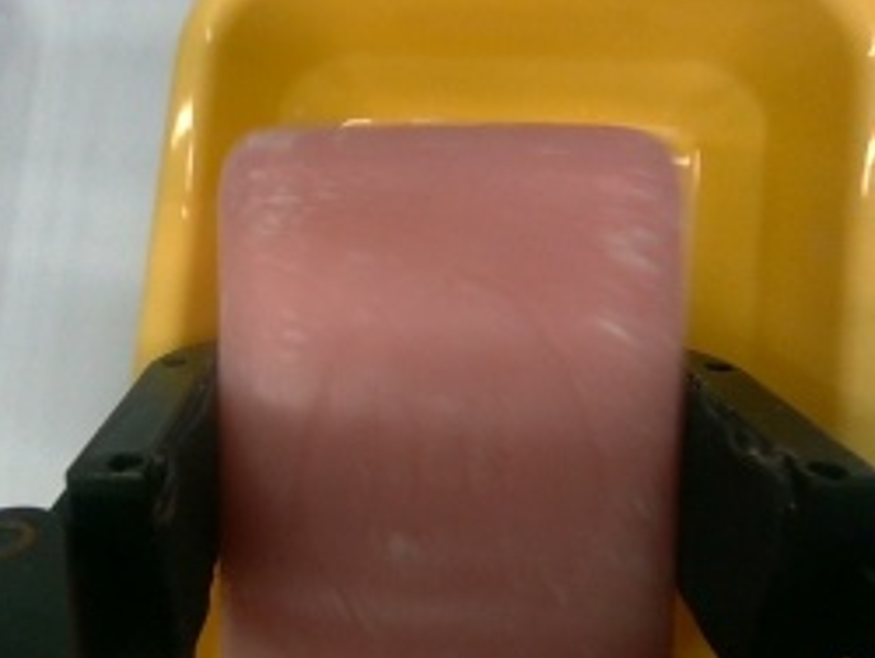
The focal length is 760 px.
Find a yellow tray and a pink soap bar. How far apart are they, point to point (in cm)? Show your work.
Yellow tray: pixel (729, 47), depth ≈ 10.3 cm
Pink soap bar: pixel (449, 257), depth ≈ 7.1 cm
Gap in the image plane ≈ 5.3 cm
Depth gap = 10.3 − 7.1 = 3.2 cm
Distance = √(gap in the image plane² + depth gap²) = √(5.3² + 3.2²) = 6.2 cm
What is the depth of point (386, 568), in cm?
7.4
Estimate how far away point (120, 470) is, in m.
0.067
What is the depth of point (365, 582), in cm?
7.4
